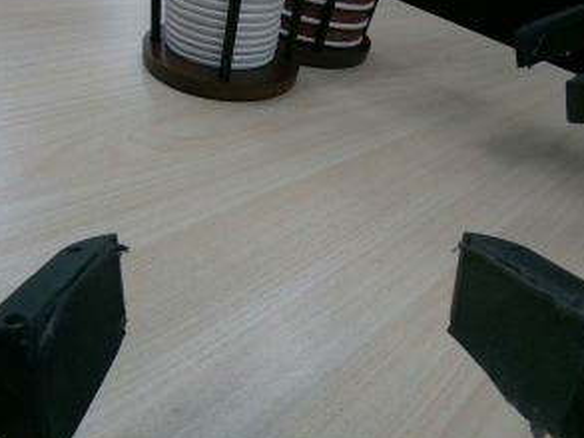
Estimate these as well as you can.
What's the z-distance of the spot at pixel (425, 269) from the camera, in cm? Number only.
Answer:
19.4
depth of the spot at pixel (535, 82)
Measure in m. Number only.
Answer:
0.407
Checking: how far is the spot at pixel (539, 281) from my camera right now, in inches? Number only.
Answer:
3.0
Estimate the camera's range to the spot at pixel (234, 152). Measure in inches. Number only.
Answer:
9.0
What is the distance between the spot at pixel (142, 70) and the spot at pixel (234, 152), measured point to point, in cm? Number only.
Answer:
10.1
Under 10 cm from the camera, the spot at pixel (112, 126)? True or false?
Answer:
false
